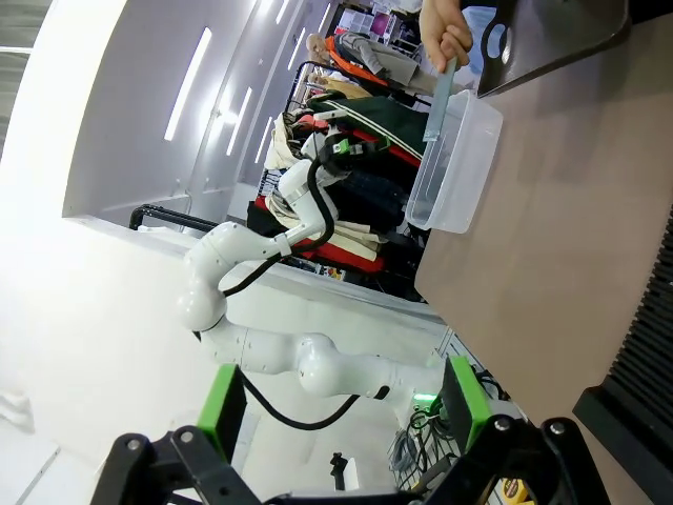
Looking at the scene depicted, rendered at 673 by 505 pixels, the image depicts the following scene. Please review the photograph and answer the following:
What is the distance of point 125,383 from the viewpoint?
6.761ft

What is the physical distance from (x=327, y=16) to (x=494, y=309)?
25.023 feet

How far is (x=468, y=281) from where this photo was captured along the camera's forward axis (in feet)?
2.439

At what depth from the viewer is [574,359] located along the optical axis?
394 millimetres

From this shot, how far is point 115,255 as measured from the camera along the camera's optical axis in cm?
188.9

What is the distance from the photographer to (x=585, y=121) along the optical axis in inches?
18.42

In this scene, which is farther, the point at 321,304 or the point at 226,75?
the point at 226,75

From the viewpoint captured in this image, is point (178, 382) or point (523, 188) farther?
point (178, 382)

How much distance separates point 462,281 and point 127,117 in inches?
97.98

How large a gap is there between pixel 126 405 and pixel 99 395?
0.216 metres

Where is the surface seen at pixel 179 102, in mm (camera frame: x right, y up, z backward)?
(-1439, 1442, -3045)

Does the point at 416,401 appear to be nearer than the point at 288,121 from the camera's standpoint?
Yes

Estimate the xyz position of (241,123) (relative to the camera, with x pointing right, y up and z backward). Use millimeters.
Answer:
(-1545, 2208, -5697)

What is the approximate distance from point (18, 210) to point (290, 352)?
2.133 m

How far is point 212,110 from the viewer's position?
4.123 meters

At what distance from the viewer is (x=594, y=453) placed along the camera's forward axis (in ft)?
0.993

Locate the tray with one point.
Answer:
[557,38]

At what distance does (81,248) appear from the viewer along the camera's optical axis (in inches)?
73.52
